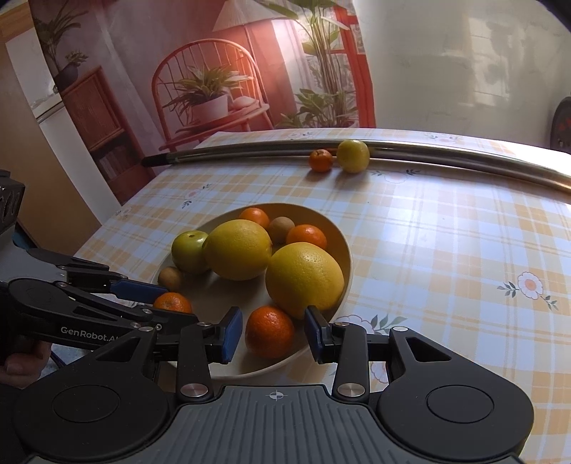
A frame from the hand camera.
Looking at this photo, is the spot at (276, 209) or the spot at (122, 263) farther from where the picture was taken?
the spot at (122, 263)
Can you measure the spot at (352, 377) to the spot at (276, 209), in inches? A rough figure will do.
9 inches
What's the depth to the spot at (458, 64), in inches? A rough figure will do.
31 inches
